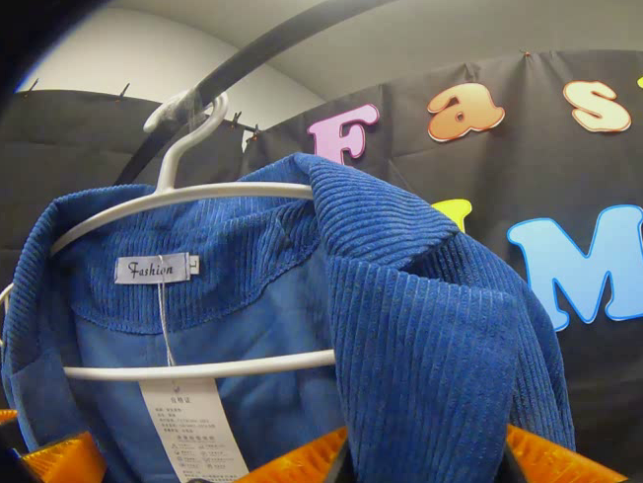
<question>the spot at pixel (309,223) or the spot at pixel (461,223) nearer to camera</question>
<answer>the spot at pixel (309,223)</answer>
<question>Please determine how far apart the spot at pixel (461,223) and the spot at pixel (191,104) are.</question>
<answer>about 27.1 inches</answer>
<question>Could you check which is nearer to the camera, the spot at pixel (422,197) or the spot at pixel (191,104)?</question>
<answer>the spot at pixel (191,104)</answer>
<question>The spot at pixel (290,229) and the spot at pixel (282,464): distance?</question>
<answer>about 4.9 inches</answer>
<question>What depth would a depth sensor at the camera report for the spot at pixel (282,464)?</question>
<answer>about 3.4 inches</answer>
<question>How far does the camera sit from the spot at pixel (290,229)?</question>
<answer>about 6.6 inches</answer>
<question>What's the depth of the spot at pixel (274,334) in this frame?</question>
<answer>about 6.1 inches</answer>
<question>What's the spatial distance between the spot at pixel (422,197) and the spot at pixel (274,334)?</question>
<answer>about 28.3 inches</answer>
